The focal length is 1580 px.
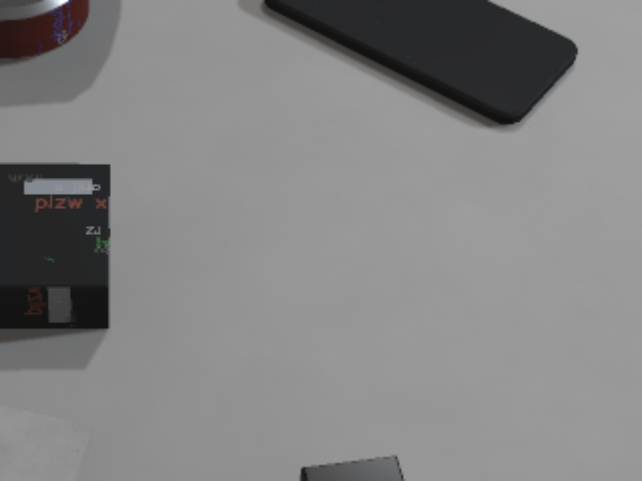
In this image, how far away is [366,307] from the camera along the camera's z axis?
0.72 meters

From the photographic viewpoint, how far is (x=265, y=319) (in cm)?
70.7

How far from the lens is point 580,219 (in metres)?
0.77

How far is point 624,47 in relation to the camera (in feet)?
2.82

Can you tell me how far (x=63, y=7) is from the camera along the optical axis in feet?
2.61
